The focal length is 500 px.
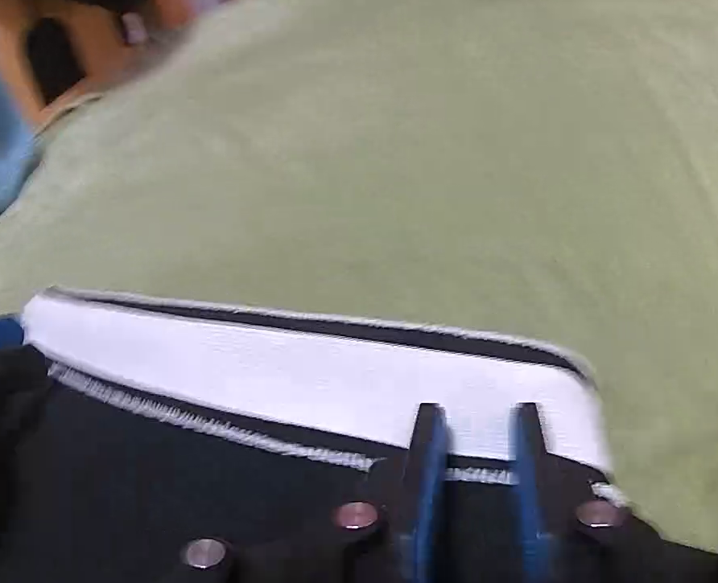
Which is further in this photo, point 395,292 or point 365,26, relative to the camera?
point 365,26

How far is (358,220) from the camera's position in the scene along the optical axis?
0.935 ft

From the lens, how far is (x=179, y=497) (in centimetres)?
12.8

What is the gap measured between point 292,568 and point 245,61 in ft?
2.199

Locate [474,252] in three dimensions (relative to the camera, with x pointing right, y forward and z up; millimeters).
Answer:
(56, 238, 19)

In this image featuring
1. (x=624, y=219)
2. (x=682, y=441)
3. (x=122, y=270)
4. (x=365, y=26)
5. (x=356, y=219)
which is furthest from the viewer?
(x=365, y=26)

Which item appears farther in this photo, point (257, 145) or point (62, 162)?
point (62, 162)

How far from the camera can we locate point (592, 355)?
0.587 feet

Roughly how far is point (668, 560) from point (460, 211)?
22.2 cm

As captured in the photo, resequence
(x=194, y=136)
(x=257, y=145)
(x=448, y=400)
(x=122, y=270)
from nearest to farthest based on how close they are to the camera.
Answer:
(x=448, y=400), (x=122, y=270), (x=257, y=145), (x=194, y=136)

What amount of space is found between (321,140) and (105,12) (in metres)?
0.837

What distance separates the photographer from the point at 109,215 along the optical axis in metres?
0.410

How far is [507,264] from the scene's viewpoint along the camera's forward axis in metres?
0.227

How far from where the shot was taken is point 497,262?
23.0 cm

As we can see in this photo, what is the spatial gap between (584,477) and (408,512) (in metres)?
0.036

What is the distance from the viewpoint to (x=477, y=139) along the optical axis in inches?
12.32

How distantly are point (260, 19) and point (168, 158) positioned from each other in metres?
0.460

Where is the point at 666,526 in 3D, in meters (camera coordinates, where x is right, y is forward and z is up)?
(0.095, 0.125, -0.078)

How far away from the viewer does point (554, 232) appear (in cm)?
23.2

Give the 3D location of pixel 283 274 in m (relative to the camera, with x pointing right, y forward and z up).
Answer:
(-0.042, 0.271, 0.009)

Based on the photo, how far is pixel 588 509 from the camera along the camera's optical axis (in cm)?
7.8

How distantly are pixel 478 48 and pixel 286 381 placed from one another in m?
0.417
